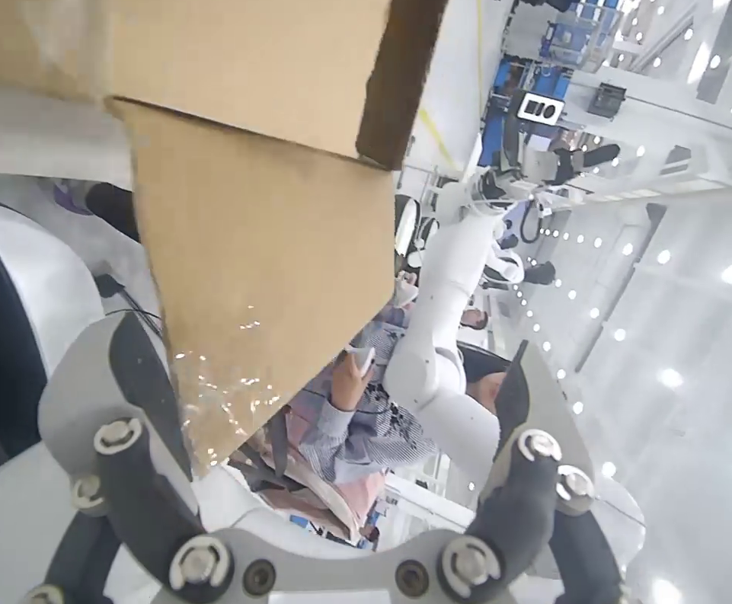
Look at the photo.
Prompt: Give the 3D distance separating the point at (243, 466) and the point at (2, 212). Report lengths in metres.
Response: Around 0.86 m, point to point.

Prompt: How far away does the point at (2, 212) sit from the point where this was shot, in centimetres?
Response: Around 46 cm.

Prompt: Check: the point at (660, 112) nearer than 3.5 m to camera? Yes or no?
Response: No

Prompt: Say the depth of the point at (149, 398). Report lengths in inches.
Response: Maybe 3 in.

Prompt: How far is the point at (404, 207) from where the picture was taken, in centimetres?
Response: That's 329 cm.

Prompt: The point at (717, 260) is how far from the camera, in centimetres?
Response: Approximately 584 cm.

